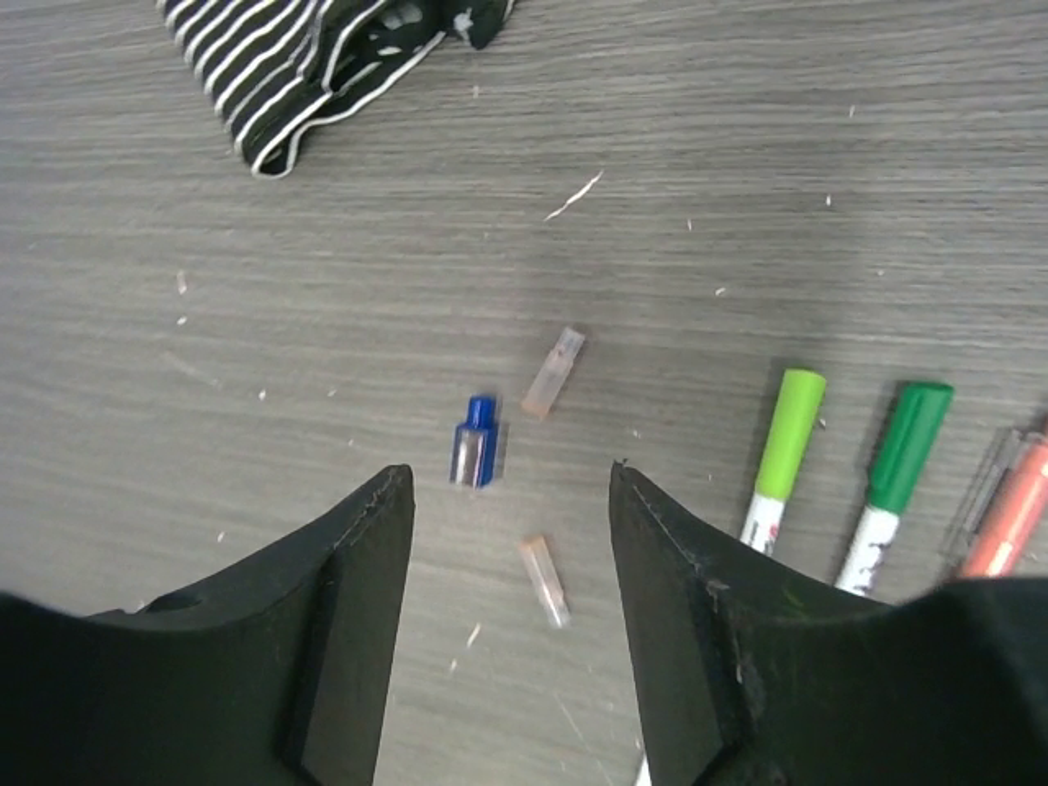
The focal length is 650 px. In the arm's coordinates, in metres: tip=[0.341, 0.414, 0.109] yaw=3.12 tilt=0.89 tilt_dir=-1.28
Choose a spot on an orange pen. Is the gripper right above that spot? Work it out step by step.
Orange pen: at (1017, 508)
Going straight down, the gripper lands at: (596, 439)
Error right in the picture: about 0.126 m
Error up in the picture: about -0.015 m
Picture right, in the arm's axes = (cos(yaw), sin(yaw)) = (cos(3.12), sin(3.12)) = (-1.000, 0.022)
Picture up, in the arm's axes = (-sin(yaw), cos(yaw)) = (-0.022, -1.000)
Move = error right * picture right + error up * picture up = 0.126 * (-1.000, 0.022) + (-0.015) * (-0.022, -1.000) = (-0.126, 0.018) m
Target = tip + move = (0.341, 0.414) + (-0.126, 0.018) = (0.215, 0.432) m
Length of the move = sqrt((-0.126)^2 + 0.018^2) = 0.127 m
Lined up (within 0.02 m)? 0.127 >= 0.02, so no
